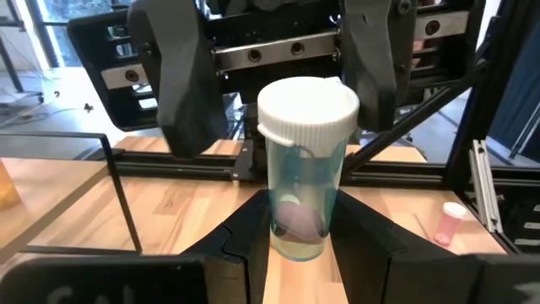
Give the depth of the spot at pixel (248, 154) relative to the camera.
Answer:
approx. 57.9 cm
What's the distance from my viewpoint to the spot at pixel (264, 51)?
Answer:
approx. 13.0 cm
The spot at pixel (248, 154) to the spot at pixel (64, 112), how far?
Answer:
approx. 346.9 cm
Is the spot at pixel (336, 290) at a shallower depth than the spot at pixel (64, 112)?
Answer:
yes
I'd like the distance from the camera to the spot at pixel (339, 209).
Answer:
approx. 8.9 cm
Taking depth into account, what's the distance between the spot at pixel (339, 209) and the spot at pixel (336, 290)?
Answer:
approx. 28.9 cm
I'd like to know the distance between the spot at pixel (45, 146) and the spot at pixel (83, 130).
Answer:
approx. 285.8 cm
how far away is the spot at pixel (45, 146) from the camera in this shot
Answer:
approx. 31.4 cm
